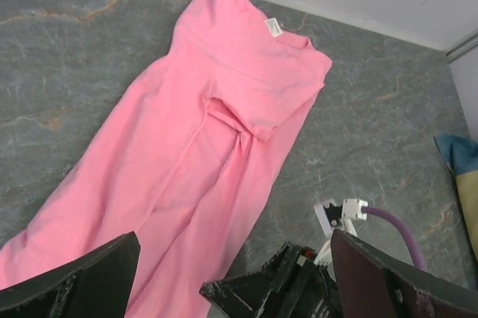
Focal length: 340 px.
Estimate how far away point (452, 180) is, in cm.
69.4
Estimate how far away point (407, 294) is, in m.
0.083
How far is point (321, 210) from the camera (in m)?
0.346
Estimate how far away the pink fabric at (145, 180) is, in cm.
41.1
